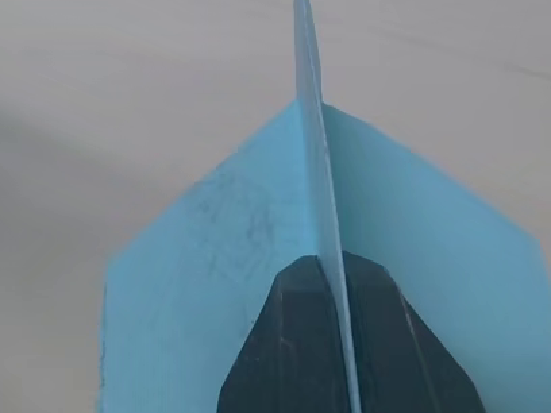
Guess how far the surface at (x=393, y=401) is from the lens. Round it. Tell me briefly.
Answer:
Depth: 6 centimeters.
Depth to the surface at (x=335, y=390), please. Round it. Tell me briefly.
Answer:
Depth: 6 centimeters.
What's the range from the camera to the surface at (x=291, y=289)? Round it. Tell me briefly.
Answer:
Roughly 8 centimeters from the viewpoint.
Along the optical axis, what's the offset from the surface at (x=399, y=392) to the surface at (x=216, y=274)? Round it. Tell me briefly.
Answer:
Looks like 6 centimeters.
please estimate depth for the surface at (x=378, y=394)
Round it. Tell me briefly.
Answer:
Somewhere near 6 centimeters.
What's the camera's distance to the surface at (x=220, y=274)? Round it. Answer in a sentence.
Answer:
It's about 12 centimeters away.
How long would a straight line from the surface at (x=393, y=401) to the surface at (x=220, y=274) be? Round it. Tell me briefly.
Answer:
About 7 centimeters.
